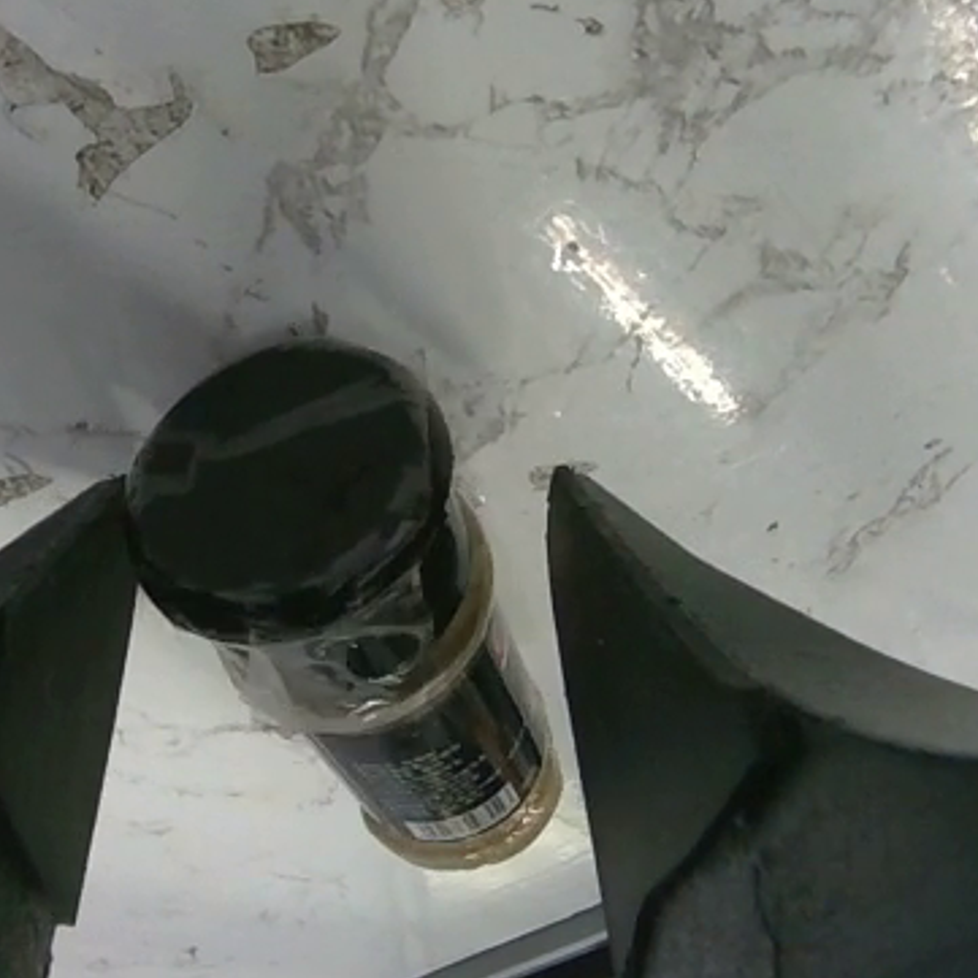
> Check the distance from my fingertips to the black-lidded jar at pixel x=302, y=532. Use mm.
25mm
